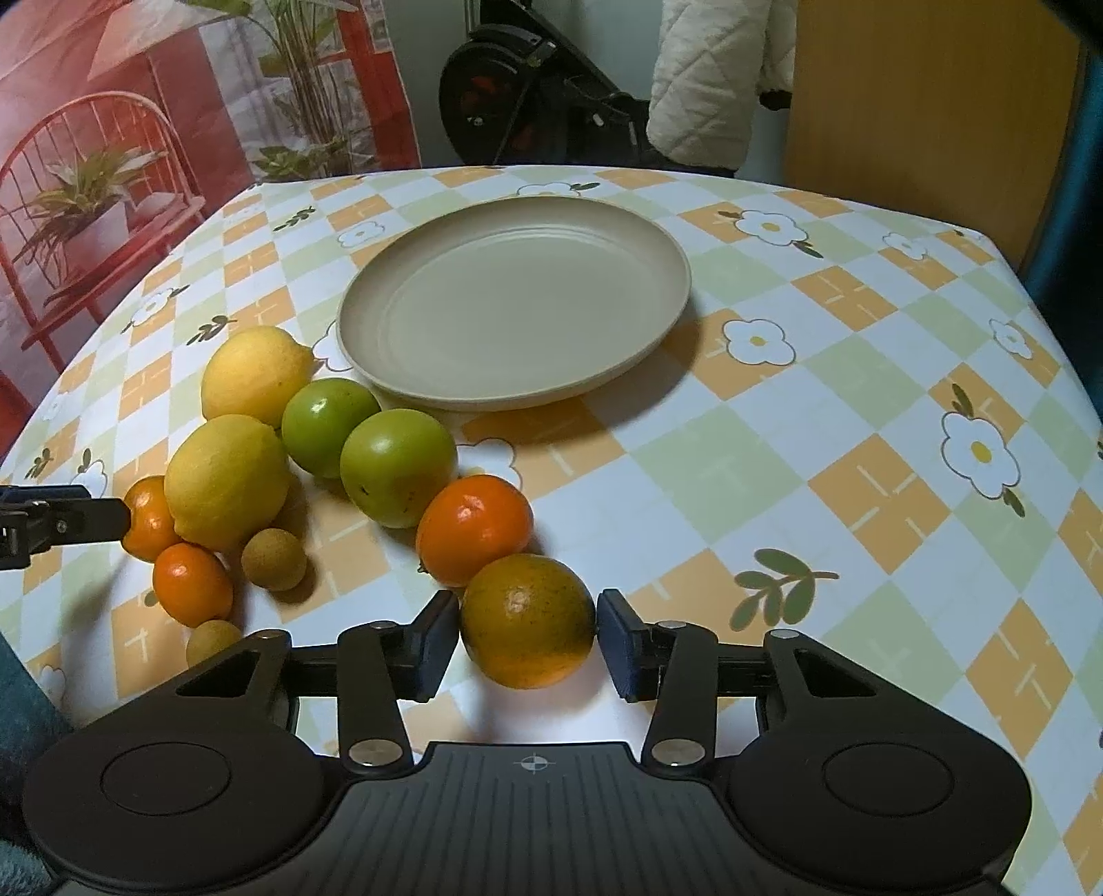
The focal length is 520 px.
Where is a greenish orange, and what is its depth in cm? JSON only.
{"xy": [528, 621], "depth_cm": 12.9}
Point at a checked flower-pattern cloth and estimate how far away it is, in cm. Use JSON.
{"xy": [862, 428], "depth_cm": 21.1}
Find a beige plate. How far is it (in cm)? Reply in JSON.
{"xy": [642, 228], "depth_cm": 28.3}
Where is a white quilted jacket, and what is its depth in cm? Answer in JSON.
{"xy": [717, 76], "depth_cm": 51.3}
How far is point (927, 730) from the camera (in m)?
0.050
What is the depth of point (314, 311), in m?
0.322
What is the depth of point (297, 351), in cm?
23.8
